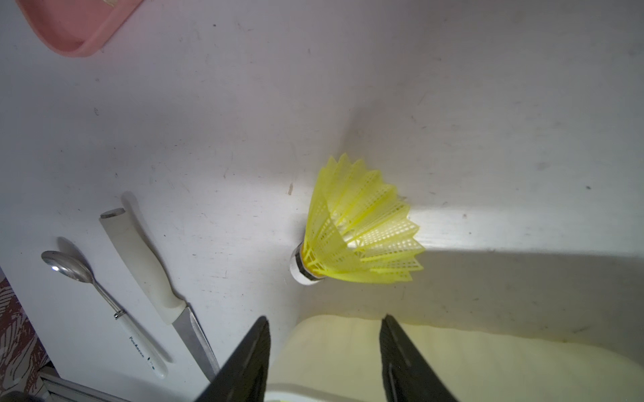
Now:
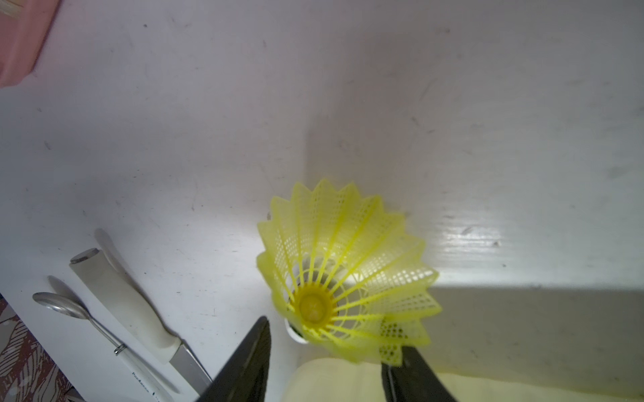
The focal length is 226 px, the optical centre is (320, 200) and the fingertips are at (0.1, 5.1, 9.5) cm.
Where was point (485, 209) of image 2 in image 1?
[458, 188]
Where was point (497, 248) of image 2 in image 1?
[465, 219]
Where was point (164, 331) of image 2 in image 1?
[172, 293]
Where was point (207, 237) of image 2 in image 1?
[233, 203]
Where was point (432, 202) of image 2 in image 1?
[421, 181]
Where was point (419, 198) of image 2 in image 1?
[412, 177]
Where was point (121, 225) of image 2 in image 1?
[151, 188]
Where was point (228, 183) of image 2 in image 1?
[260, 156]
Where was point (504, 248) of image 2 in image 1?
[470, 219]
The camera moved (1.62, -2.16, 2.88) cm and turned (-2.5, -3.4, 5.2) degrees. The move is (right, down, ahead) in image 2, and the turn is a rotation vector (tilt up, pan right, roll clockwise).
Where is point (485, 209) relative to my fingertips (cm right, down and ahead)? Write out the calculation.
Same point in image 1: (458, 188)
Lens distortion: small
Corrected for the turn = (458, 188) rotated by (2.5, 3.4, -5.2) degrees = (476, 164)
Disparity in y = 164 − 209 = -45 px
Pixels from centre = 164 − 200 = -36 px
Depth = (focal length × move down − pixels from centre × move ahead) / disparity = (226 × (-2.16) − (-36) × 2.88) / (-45) = (-488.16 − (-103.68)) / (-45) = -384.48 / (-45) = 8.5 cm
Right of the camera = (x − centre x) × depth / focal length = (485 − 320) × 8.5 / 226 = 6.2 cm
Down from the camera = (y − centre y) × depth / focal length = (209 − 200) × 8.5 / 226 = 0.3 cm
Offset = (right, down, depth) − fingertips = (6.2, 0.3, 8.5) − (0.1, 5.1, 9.5) = (6.1, -4.8, -1.0) cm
Would closing now pinch that exact spot? no
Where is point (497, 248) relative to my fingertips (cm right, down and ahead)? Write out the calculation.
Same point in image 1: (465, 219)
Lens distortion: small
Corrected for the turn = (465, 219) rotated by (2.5, 3.4, -5.2) degrees = (485, 195)
Disparity in y = 195 − 248 = -53 px
Pixels from centre = 195 − 200 = -5 px
Depth = (focal length × move down − pixels from centre × move ahead) / disparity = (226 × (-2.16) − (-5) × 2.88) / (-53) = (-488.16 − (-14.4)) / (-53) = -473.76 / (-53) = 8.9 cm
Right of the camera = (x − centre x) × depth / focal length = (497 − 320) × 8.9 / 226 = 7.0 cm
Down from the camera = (y − centre y) × depth / focal length = (248 − 200) × 8.9 / 226 = 1.9 cm
Offset = (right, down, depth) − fingertips = (7.0, 1.9, 8.9) − (0.1, 5.1, 9.5) = (6.9, -3.2, -0.6) cm
Would closing now pinch that exact spot? no
